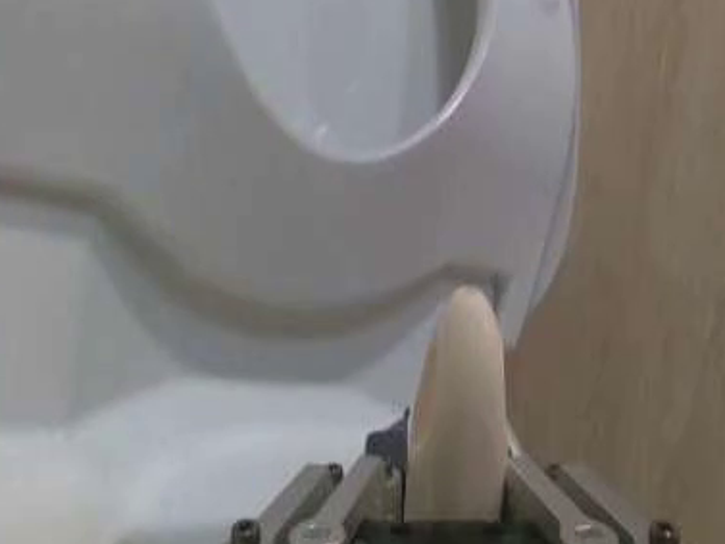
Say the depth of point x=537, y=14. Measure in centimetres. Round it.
40 centimetres
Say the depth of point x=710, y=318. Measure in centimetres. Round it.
58 centimetres
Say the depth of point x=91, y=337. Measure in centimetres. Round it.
32 centimetres
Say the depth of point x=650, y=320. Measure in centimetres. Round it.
64 centimetres
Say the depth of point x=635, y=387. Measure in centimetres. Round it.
64 centimetres
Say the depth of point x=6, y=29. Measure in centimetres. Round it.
27 centimetres
